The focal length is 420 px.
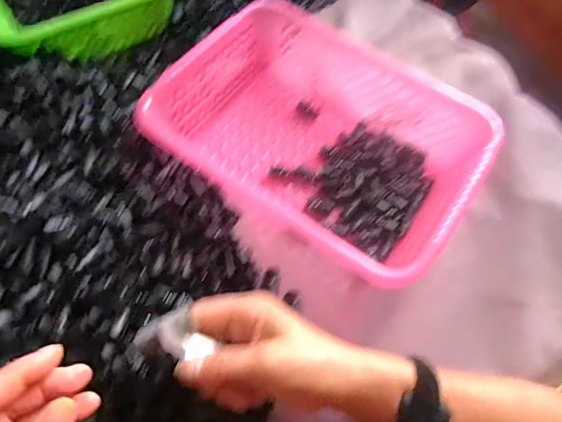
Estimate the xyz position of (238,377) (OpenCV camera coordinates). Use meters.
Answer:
(-0.028, 0.111, 0.283)

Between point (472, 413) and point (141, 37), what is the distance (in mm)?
532

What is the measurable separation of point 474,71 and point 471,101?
147mm

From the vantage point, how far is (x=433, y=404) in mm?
295

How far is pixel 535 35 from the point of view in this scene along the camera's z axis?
1.154 meters

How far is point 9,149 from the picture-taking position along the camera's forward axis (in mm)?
422

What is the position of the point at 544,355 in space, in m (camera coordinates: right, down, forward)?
(0.239, 0.132, 0.372)

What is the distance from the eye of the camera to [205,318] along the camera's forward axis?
1.003 ft

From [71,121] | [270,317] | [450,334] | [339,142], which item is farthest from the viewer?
[339,142]

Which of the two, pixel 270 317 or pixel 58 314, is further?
pixel 58 314

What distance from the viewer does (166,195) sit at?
41.0 centimetres

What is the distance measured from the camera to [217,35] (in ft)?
1.494

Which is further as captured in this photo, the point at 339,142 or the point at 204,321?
the point at 339,142

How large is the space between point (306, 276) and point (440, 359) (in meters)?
0.143

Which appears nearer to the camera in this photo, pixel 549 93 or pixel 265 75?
pixel 265 75

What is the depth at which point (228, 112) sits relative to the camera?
503mm

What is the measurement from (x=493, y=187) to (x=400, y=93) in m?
0.143

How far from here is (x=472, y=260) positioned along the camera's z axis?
0.415 m

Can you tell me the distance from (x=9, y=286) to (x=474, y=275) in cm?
41.1

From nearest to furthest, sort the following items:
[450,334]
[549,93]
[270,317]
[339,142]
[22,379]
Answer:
1. [22,379]
2. [270,317]
3. [450,334]
4. [339,142]
5. [549,93]

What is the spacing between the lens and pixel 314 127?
495mm

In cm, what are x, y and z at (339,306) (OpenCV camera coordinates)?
(5.6, 9.0, 39.5)

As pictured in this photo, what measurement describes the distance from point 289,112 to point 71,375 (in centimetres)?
35.5
